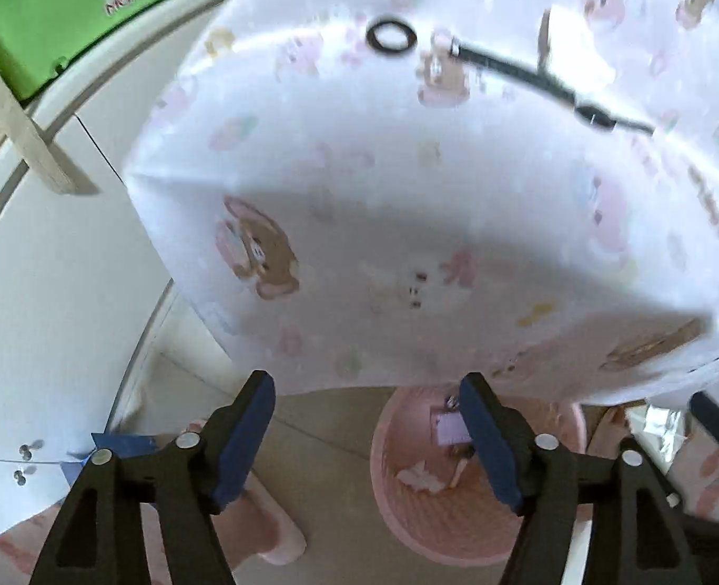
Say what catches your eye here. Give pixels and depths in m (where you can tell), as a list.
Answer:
- black cable [534,77]
- green box [67,9]
- pink slipper [291,543]: 0.379 m
- bed [419,202]: 0.123 m
- pink round trash basket [430,529]: 0.289 m
- black ring [392,36]

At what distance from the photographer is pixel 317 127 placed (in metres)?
0.140

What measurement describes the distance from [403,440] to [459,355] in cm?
28.0

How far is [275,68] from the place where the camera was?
0.164 metres

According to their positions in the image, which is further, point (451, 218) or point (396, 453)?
point (396, 453)

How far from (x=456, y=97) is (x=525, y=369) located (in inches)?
7.93

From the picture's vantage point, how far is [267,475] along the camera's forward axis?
43.6 centimetres

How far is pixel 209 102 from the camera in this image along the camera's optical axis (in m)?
0.151

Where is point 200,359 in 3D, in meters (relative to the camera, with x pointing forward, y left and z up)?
(0.499, 0.273, -0.115)

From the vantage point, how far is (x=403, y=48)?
0.573 feet

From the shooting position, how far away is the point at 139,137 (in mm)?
141

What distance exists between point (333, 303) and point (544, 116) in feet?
0.596

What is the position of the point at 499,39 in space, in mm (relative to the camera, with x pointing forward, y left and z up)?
(168, -103, 187)

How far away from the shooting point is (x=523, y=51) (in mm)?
170

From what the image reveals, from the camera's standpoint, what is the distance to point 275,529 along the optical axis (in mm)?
378

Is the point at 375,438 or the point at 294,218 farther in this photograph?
the point at 375,438

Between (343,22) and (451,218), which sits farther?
(343,22)

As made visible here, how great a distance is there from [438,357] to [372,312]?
75mm
